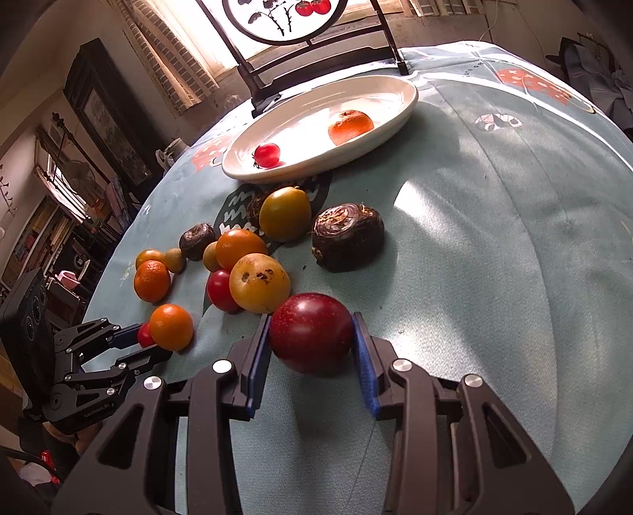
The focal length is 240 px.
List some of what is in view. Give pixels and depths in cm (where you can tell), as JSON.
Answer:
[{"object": "water chestnut", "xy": [348, 237]}, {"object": "spotted yellow fruit", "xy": [259, 282], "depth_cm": 13.5}, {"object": "dark red plum", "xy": [311, 331], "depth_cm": 9.6}, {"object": "plate", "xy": [408, 101]}]

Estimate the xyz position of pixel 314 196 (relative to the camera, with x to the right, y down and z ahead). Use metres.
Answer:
(0.001, -0.054, 0.209)

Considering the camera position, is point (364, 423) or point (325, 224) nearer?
point (364, 423)

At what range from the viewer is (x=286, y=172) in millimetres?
194

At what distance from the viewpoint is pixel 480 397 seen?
5.3 cm

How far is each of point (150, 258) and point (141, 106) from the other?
66.46 inches

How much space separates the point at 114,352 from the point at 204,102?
143.0cm

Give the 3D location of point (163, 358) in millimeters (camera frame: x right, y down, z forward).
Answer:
(-129, 86, 168)

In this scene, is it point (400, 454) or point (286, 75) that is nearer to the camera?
point (400, 454)

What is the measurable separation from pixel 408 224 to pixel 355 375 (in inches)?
3.74

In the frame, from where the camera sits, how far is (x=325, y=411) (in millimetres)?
102

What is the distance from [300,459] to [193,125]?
1688 millimetres

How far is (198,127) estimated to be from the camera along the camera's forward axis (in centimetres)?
126.8

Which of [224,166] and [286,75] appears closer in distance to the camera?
[224,166]

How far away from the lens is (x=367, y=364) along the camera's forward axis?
0.257ft

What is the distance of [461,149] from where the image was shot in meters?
0.161

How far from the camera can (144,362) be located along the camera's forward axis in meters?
0.150

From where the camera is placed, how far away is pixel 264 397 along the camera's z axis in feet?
0.396
